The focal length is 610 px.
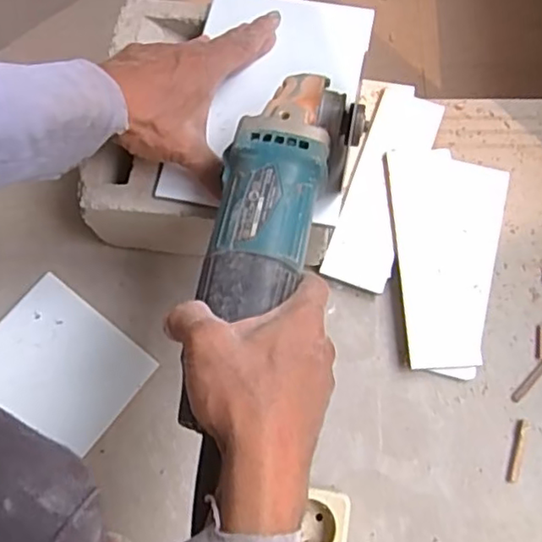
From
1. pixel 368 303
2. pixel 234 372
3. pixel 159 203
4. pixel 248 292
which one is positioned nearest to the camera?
pixel 234 372

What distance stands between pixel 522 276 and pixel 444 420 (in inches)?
5.69

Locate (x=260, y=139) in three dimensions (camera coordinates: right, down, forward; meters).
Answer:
(-0.006, -0.085, 0.387)

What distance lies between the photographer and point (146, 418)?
515mm

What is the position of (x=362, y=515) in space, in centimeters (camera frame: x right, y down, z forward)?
(7.1, 18.8, 47.8)

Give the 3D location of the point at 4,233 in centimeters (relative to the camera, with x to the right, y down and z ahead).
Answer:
(-24.5, -3.5, 57.2)

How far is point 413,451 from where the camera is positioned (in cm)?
49.2

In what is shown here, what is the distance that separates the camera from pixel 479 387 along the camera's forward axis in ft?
1.65

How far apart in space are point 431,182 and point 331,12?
174mm

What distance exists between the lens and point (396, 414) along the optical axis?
19.71 inches

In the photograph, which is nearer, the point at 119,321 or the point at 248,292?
the point at 248,292

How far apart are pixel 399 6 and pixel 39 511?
32.02 inches

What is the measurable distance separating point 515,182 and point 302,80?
25.4cm

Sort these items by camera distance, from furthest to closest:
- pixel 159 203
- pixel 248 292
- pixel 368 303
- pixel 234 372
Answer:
pixel 368 303 > pixel 159 203 > pixel 248 292 > pixel 234 372

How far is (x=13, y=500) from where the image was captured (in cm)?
15.1

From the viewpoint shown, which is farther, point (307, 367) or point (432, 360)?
point (432, 360)

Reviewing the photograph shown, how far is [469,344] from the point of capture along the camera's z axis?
1.653 feet

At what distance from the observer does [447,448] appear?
0.49m

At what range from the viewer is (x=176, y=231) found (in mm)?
495

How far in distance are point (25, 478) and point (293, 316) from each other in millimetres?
195

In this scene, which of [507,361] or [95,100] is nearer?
[95,100]

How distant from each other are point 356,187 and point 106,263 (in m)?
0.24

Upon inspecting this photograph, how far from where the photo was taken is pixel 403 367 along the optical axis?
1.680ft
